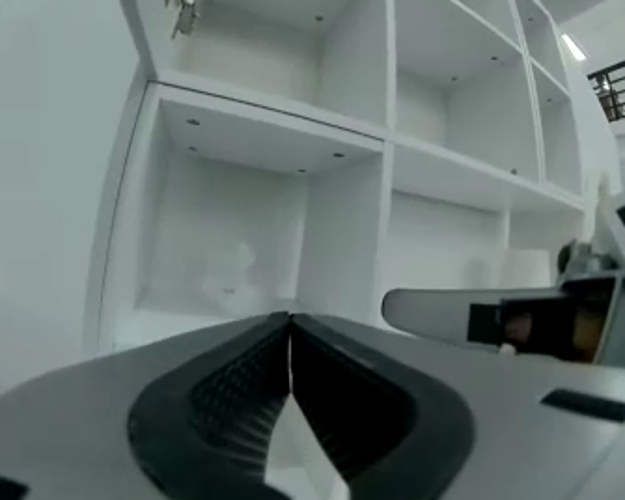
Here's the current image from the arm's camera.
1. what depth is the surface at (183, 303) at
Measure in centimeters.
39.9 centimeters
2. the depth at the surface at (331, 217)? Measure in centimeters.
43.4 centimeters
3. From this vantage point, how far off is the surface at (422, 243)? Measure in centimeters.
68.4 centimeters
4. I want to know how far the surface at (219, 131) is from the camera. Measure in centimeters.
29.8 centimeters
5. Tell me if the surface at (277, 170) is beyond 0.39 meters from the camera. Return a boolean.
true
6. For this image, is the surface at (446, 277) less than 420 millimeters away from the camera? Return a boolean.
false
